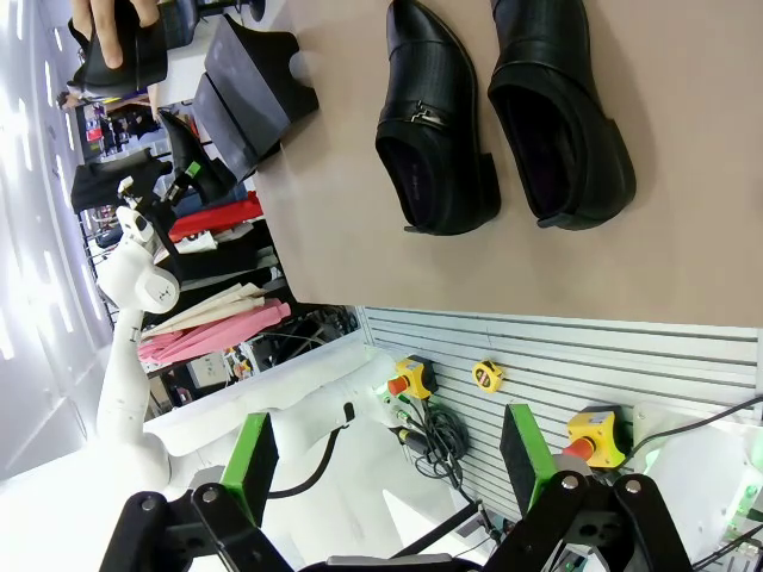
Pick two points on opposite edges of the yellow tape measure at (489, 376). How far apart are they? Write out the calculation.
Real size ~ 6.1 cm
Edge pixels: (475, 365), (500, 386)
Apparent size = sqrt((500 - 475)**2 + (386 - 365)**2) = 33 px
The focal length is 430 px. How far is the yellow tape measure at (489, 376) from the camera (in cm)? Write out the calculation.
Depth = focal length * real size / apparent size = 430 * 6.1 / 33 = 79.5 cm
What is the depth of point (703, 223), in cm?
26.6
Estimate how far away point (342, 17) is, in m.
0.54
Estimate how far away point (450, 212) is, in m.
0.41
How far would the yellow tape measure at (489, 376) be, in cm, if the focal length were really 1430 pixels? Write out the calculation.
Depth = focal length * real size / apparent size = 1430 * 6.1 / 33 = 264.3 cm
